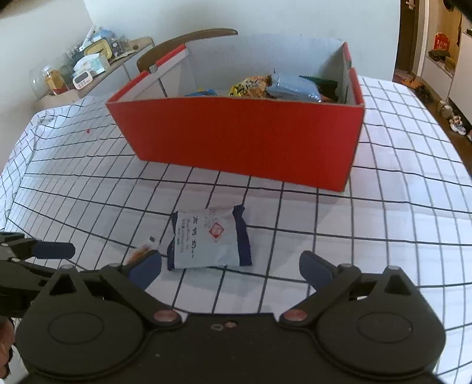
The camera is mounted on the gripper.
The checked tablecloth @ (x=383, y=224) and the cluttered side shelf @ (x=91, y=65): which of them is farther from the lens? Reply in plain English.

Between the checked tablecloth @ (x=383, y=224) and the cluttered side shelf @ (x=91, y=65), the more distant from the lens is the cluttered side shelf.

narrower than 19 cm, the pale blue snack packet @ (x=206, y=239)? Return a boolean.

true

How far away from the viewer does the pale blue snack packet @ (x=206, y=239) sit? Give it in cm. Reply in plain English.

The camera sees the pale blue snack packet @ (x=206, y=239) at a depth of 19.8 cm.

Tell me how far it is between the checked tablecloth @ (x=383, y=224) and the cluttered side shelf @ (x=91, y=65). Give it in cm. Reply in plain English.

Taking depth into account, the checked tablecloth @ (x=383, y=224) and the cluttered side shelf @ (x=91, y=65) are 105.1 cm apart.

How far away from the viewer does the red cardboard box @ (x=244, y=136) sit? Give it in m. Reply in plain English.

Measured from the camera, the red cardboard box @ (x=244, y=136) is 0.195 m away.

